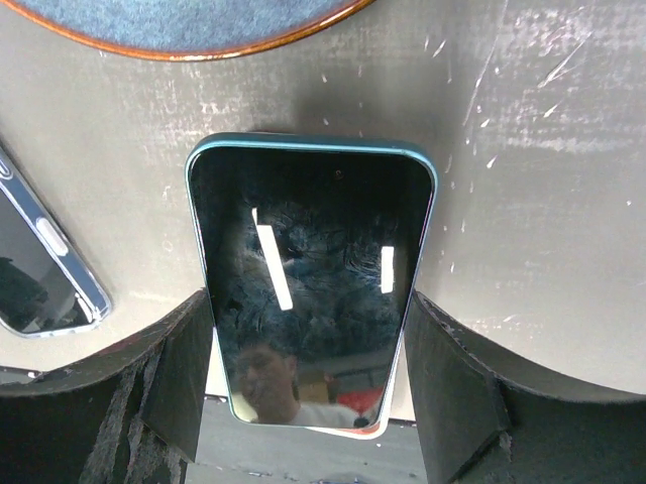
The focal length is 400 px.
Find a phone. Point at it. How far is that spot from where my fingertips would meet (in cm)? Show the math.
Where the fingertips would meet: pixel (313, 299), depth ≈ 14.9 cm
Phone: pixel (314, 262), depth ≈ 12.6 cm
Forward = object depth − fingertip depth = 12.6 − 14.9 = -2.3 cm
Right of the fingertips ≈ 0.1 cm
Down from the fingertips ≈ -1.5 cm
Distance = √(forward² + right² + down²) = √((-2.3)² + 0.1² + (-1.5)²) = 2.7 cm
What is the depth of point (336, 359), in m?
0.148
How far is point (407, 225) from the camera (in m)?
0.117
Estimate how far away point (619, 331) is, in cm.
15.5
